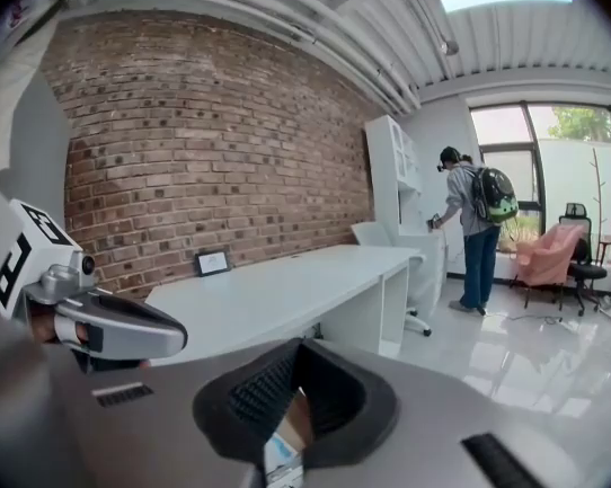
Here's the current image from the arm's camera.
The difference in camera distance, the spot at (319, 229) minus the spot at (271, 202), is 26 cm.
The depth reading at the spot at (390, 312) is 99 cm.
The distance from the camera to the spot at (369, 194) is 166 cm.
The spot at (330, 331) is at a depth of 100 cm.
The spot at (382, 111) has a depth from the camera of 196 cm.
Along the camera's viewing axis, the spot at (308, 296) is 44 cm out.
